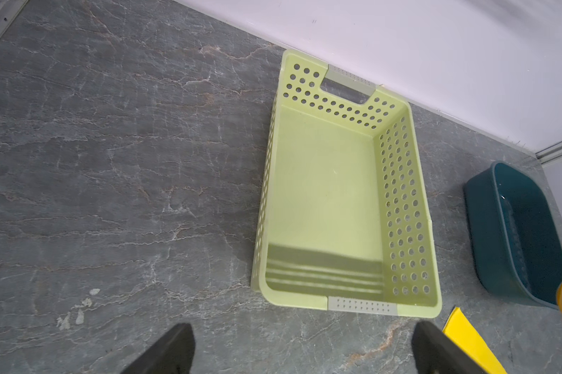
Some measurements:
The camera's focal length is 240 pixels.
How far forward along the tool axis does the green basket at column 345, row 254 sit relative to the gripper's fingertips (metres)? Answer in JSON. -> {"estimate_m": 0.21}
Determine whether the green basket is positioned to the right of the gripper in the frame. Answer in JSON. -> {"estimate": true}
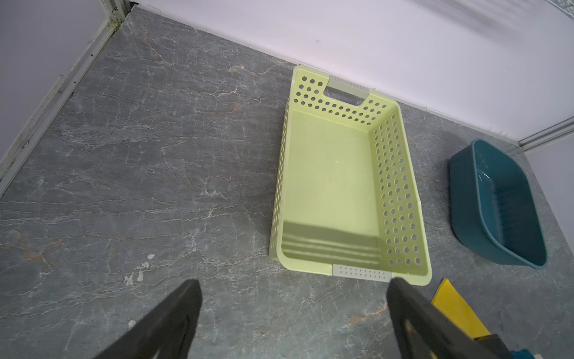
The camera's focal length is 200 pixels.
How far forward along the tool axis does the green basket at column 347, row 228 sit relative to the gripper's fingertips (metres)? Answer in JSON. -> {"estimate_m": 0.20}
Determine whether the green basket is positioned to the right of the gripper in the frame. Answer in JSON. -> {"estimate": true}
